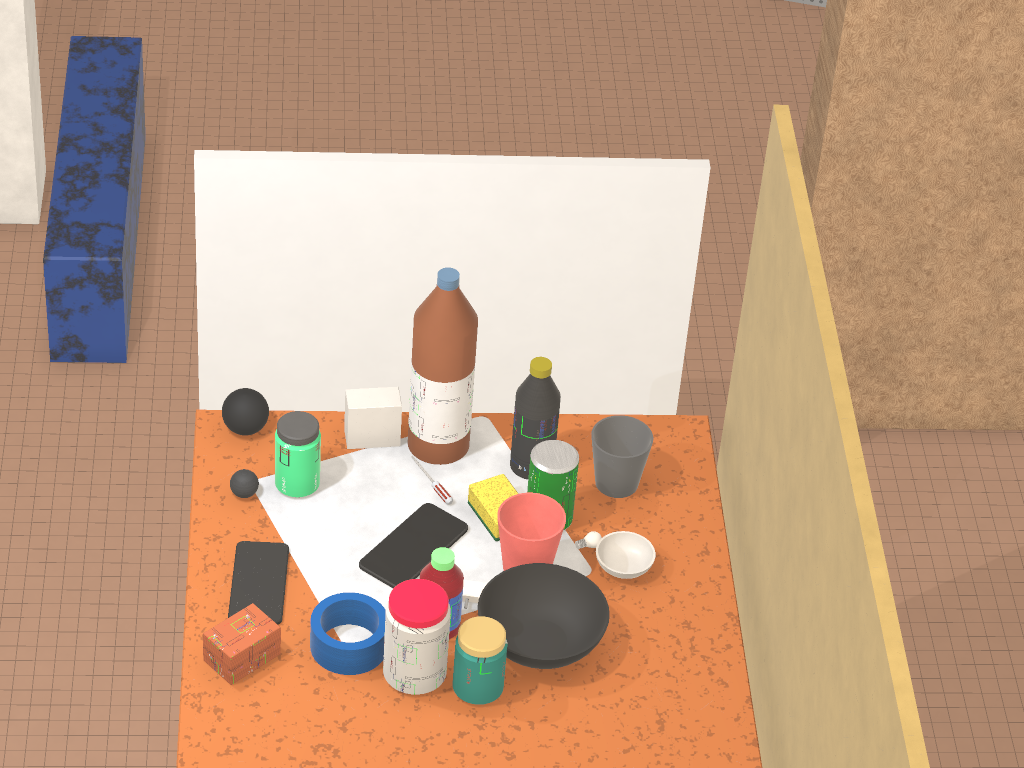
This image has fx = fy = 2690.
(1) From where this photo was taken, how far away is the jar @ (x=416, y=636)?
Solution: 3.38 m.
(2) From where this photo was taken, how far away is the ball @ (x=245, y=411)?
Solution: 3.75 m.
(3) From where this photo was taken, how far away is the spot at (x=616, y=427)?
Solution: 3.75 m.
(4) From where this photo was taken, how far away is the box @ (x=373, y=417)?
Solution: 3.76 m.
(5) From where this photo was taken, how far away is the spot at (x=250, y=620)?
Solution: 3.47 m.
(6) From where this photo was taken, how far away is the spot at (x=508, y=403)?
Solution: 4.27 m.
